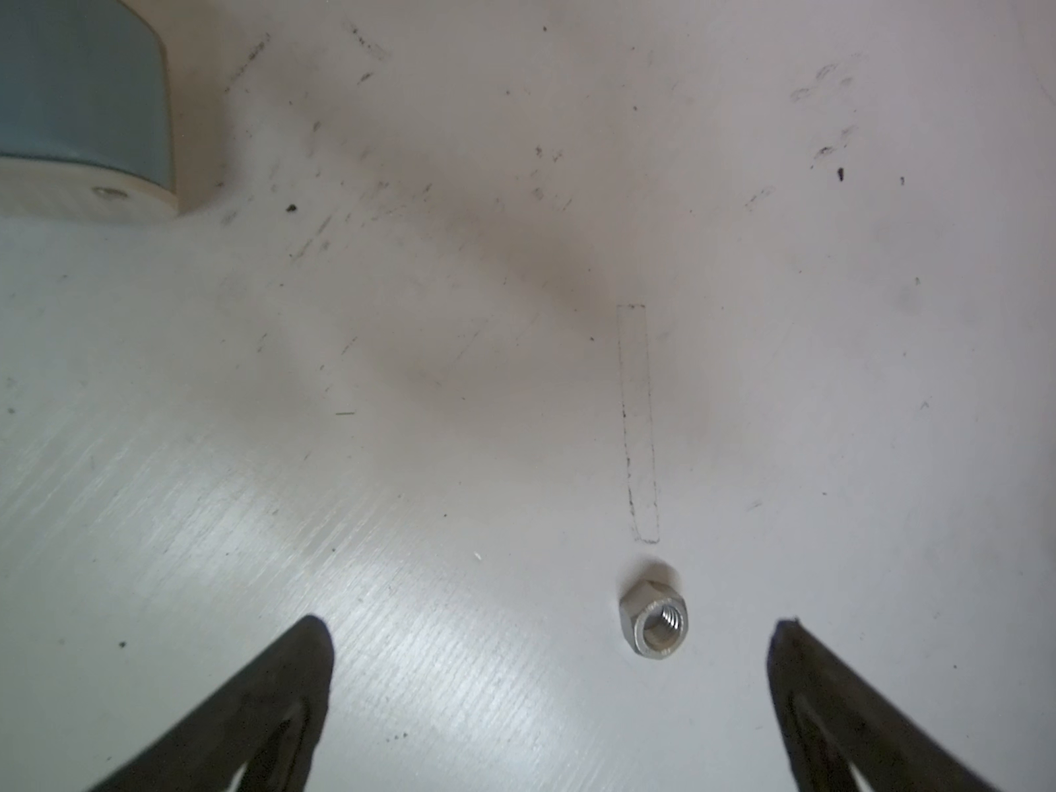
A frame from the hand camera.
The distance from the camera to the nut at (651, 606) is 17 centimetres.
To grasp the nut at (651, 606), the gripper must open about 3 centimetres.
